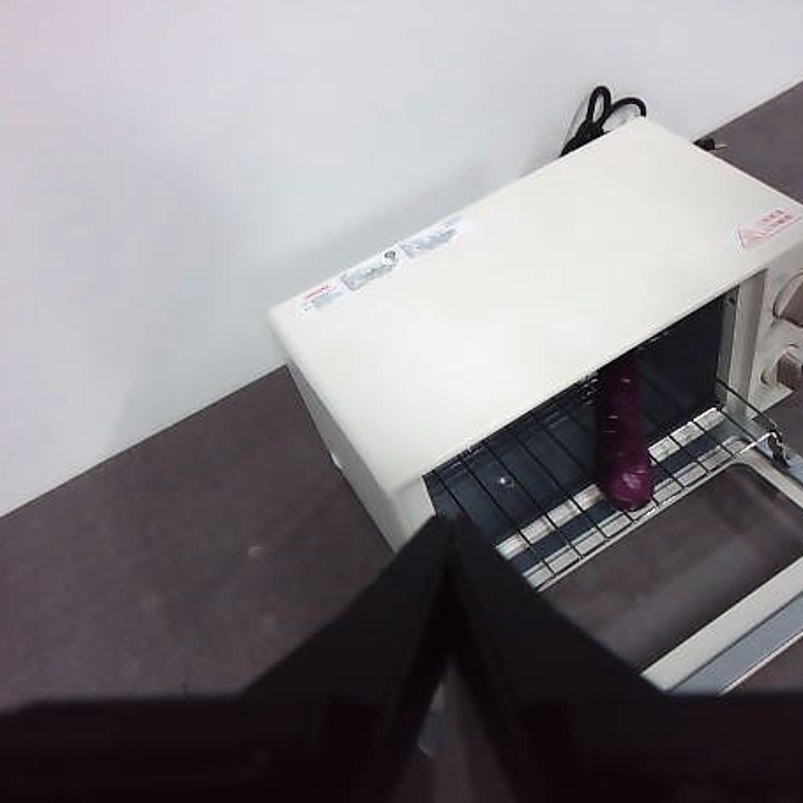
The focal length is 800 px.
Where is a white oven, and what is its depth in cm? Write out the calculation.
Pixel: (447, 357)
Endpoints: (503, 189), (753, 670)
Size in pixels = √((753 - 503)² + (670 - 189)²) = 542 px
Actual size ≈ 38.7 cm
Distance from the camera = focal length × actual size / size in pixels = 800 × 38.7 / 542 = 57.1 cm
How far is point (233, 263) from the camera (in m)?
0.767
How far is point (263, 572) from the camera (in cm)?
69.9
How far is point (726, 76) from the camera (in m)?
0.957
